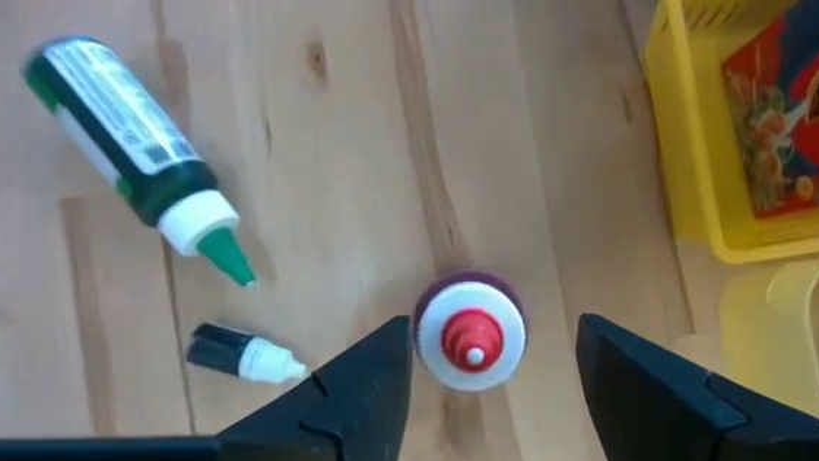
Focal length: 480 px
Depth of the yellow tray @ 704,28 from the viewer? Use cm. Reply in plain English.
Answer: It's roughly 20.7 centimetres from the lens.
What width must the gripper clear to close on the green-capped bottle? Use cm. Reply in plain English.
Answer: Approximately 3.3 centimetres.
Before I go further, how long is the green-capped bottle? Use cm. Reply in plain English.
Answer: I'd say 12.0 centimetres.
